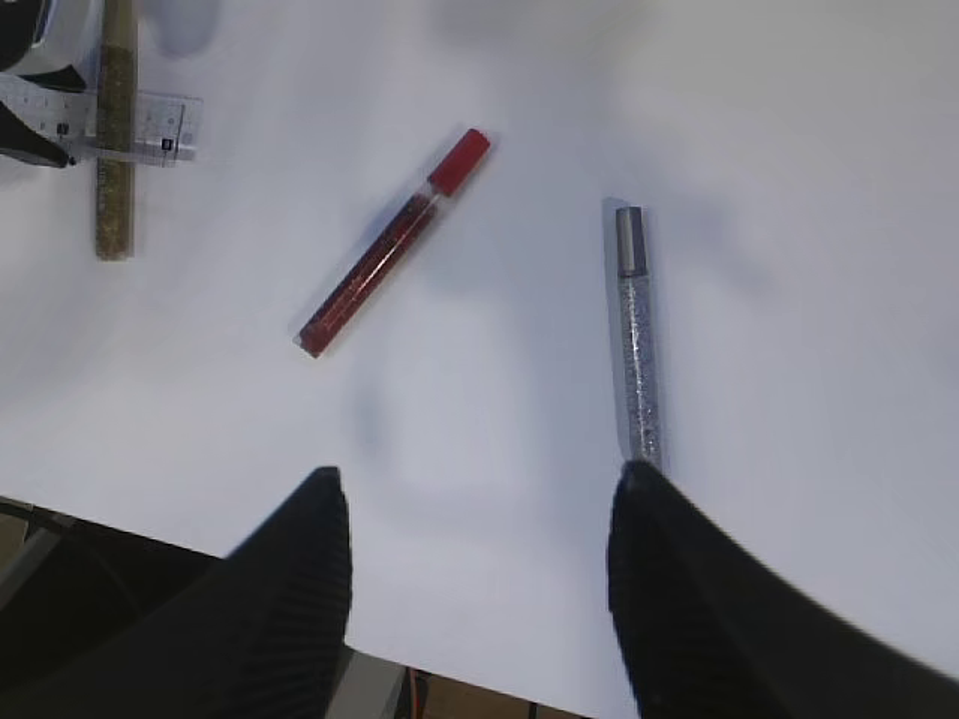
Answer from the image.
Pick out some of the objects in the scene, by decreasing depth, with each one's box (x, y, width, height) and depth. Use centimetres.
1. clear plastic ruler: [0, 73, 202, 93], 35.3 cm
2. red glitter tube: [297, 129, 193, 229], 34.3 cm
3. silver glitter tube: [616, 207, 46, 262], 34.2 cm
4. gold glitter tube: [96, 0, 42, 261], 34.2 cm

